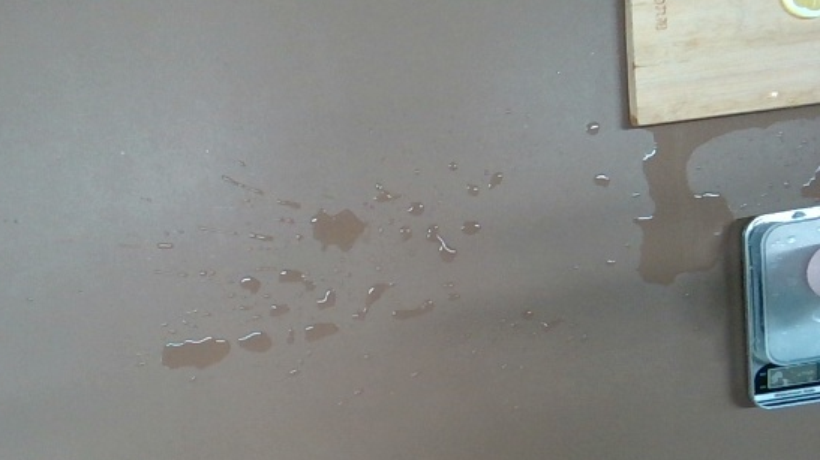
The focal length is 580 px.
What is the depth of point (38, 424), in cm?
62.5
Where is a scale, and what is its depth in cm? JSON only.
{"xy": [781, 241], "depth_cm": 55.1}
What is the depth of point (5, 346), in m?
0.61
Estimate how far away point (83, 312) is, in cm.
60.3
